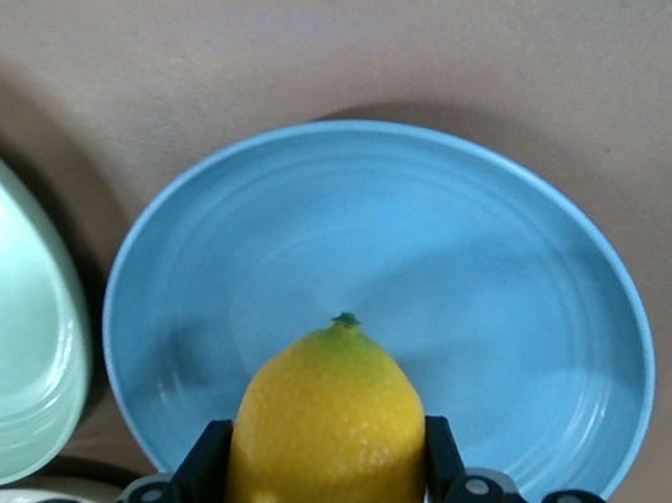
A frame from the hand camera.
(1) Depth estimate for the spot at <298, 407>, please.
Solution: 13 cm
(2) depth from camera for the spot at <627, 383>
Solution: 16 cm
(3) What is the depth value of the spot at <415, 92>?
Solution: 16 cm
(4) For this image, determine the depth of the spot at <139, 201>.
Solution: 20 cm
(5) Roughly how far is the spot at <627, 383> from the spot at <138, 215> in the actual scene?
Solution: 19 cm
